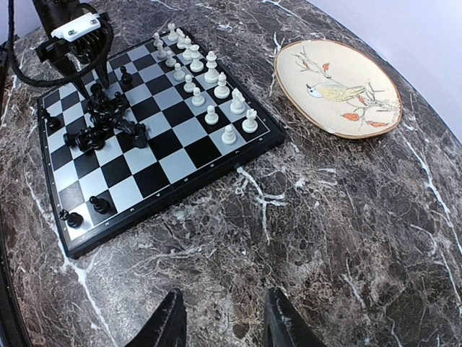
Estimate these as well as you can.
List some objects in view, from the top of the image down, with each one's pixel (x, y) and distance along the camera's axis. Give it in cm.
white chess piece: [173, 37], 35.8 cm
white chess piece: [161, 53], 33.9 cm
white chess piece: [187, 54], 33.5 cm
white chess piece: [170, 62], 33.0 cm
white chess piece: [196, 66], 32.1 cm
white chess piece: [179, 74], 31.6 cm
white chess piece: [211, 75], 30.9 cm
black chess piece: [126, 78], 31.7 cm
white chess piece: [189, 87], 30.5 cm
plate with bird painting: [341, 90], 32.0 cm
white chess piece: [221, 91], 29.8 cm
white chess piece: [198, 100], 29.5 cm
white chess piece: [237, 106], 28.4 cm
white chess piece: [211, 118], 28.4 cm
black chess piece: [53, 123], 28.4 cm
white chess piece: [250, 125], 27.8 cm
white chess piece: [229, 137], 27.2 cm
chessboard: [97, 194], 24.9 cm
black chess piece: [101, 205], 23.7 cm
black chess piece: [74, 220], 22.8 cm

